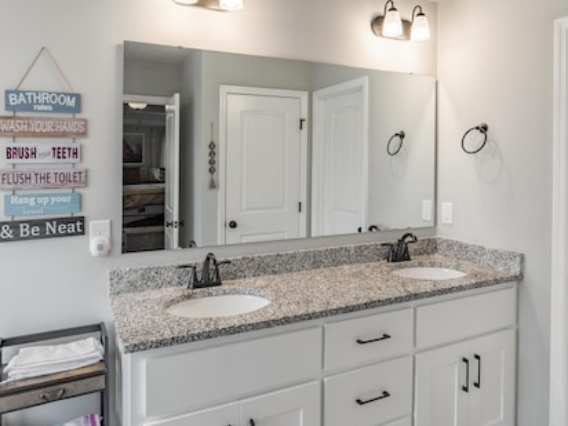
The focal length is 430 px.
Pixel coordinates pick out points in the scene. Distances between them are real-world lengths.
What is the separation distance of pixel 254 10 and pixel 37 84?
102 centimetres

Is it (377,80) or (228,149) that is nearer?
(228,149)

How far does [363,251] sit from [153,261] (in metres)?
1.13

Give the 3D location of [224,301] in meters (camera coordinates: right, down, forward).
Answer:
(-0.26, 0.38, 1.88)

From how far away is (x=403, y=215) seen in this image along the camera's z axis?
2.55m

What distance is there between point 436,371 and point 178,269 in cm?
122

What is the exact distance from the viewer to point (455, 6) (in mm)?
2470

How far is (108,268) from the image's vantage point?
1786mm

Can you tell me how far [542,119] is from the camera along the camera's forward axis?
2071mm

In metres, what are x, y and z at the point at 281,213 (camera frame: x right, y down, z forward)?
(-0.01, 0.00, 2.17)

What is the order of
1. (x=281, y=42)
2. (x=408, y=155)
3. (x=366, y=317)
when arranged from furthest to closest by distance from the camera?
1. (x=408, y=155)
2. (x=281, y=42)
3. (x=366, y=317)

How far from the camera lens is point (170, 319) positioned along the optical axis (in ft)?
4.94

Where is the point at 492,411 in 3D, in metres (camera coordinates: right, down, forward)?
(1.01, 0.96, 2.17)

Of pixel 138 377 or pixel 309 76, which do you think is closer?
pixel 138 377

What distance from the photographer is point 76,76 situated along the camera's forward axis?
169 centimetres

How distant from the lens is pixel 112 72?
5.76ft

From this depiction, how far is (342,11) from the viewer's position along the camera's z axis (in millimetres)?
2294

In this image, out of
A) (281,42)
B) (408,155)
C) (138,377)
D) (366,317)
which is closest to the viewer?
(138,377)

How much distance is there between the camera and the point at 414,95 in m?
2.54

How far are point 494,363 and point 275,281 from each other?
115cm

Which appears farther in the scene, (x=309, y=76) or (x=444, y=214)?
(x=444, y=214)

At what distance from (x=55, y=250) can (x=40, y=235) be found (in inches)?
3.3

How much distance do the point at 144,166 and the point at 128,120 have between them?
0.20 m
